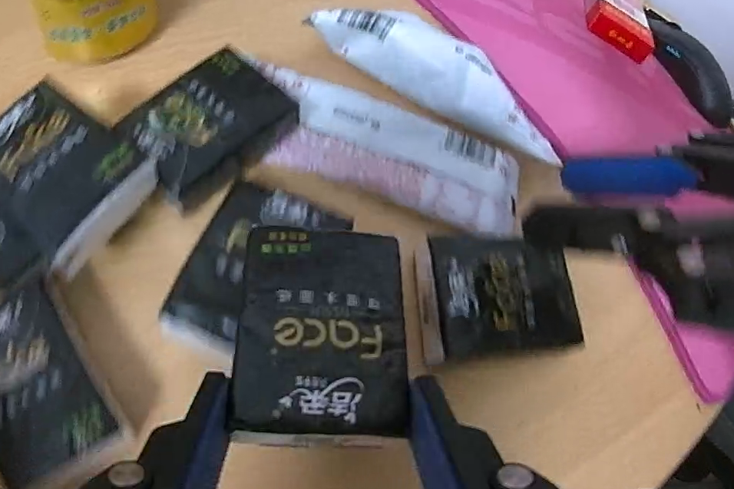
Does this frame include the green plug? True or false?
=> False
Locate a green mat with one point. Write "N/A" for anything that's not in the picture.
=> N/A
